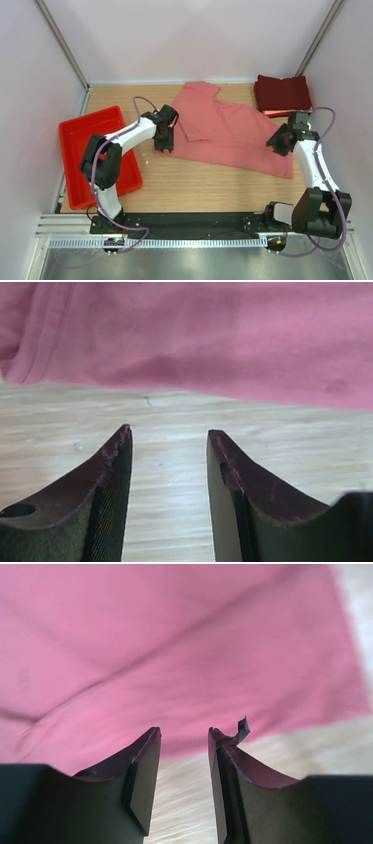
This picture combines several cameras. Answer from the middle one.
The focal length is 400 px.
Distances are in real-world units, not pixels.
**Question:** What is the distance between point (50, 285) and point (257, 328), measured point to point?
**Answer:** 0.083 m

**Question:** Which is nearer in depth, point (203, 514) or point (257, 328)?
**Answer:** point (257, 328)

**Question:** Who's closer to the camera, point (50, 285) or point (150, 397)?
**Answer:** point (50, 285)

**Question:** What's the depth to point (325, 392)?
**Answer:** 0.192 m

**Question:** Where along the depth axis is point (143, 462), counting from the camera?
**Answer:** 0.215 m

